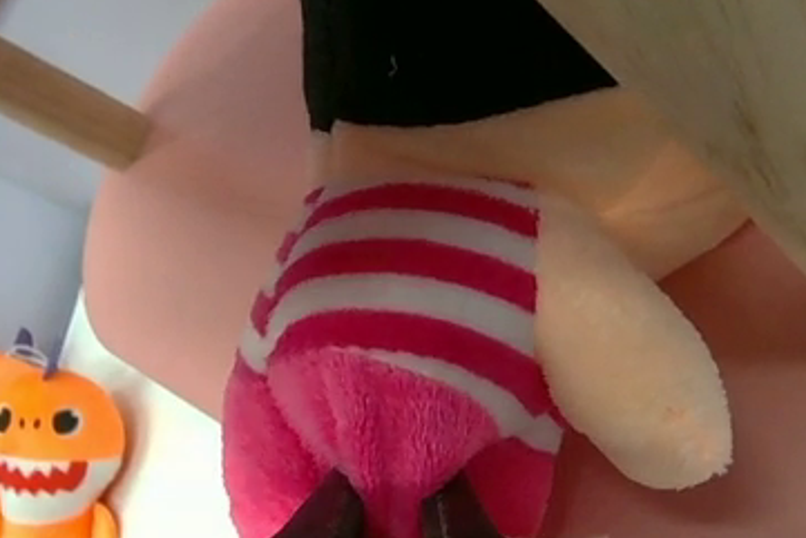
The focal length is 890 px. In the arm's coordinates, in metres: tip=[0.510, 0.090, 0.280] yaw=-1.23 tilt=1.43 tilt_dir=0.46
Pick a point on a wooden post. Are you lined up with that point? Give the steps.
Wooden post: pixel (717, 65)
Spot straight below the gripper: (399, 476)
Gap right in the picture ≈ 0.078 m
Gap up in the picture ≈ 0.008 m
Picture right, in the arm's axes = (cos(yaw), sin(yaw)) = (cos(-1.23), sin(-1.23)) = (0.334, -0.942)
Picture up, in the arm's axes = (-sin(yaw), cos(yaw)) = (0.942, 0.334)
Move = gap right × picture right + gap up × picture up = 0.078 × (0.334, -0.942) + 0.008 × (0.942, 0.334) = (0.034, -0.071) m
Goal = tip + move = (0.510, 0.090) + (0.034, -0.071) = (0.544, 0.019) m
Length of the move = √(0.034² + (-0.071)²) = 0.079 m
Lined up (within 0.02 m)? 0.079 ≥ 0.02, so no
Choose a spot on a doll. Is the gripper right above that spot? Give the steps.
Doll: pixel (409, 300)
Spot straight below the gripper: (399, 476)
Gap right in the picture ≈ 0.017 m
Gap up in the picture ≈ 0.021 m
Picture right, in the arm's axes = (cos(yaw), sin(yaw)) = (cos(-1.23), sin(-1.23)) = (0.334, -0.942)
Picture up, in the arm's axes = (-sin(yaw), cos(yaw)) = (0.942, 0.334)
Move = gap right × picture right + gap up × picture up = 0.017 × (0.334, -0.942) + 0.021 × (0.942, 0.334) = (0.025, -0.009) m
Goal = tip + move = (0.510, 0.090) + (0.025, -0.009) = (0.535, 0.081) m
Length of the move = √(0.025² + (-0.009)²) = 0.027 m
Lined up (within 0.02 m)? 0.027 ≥ 0.02, so no
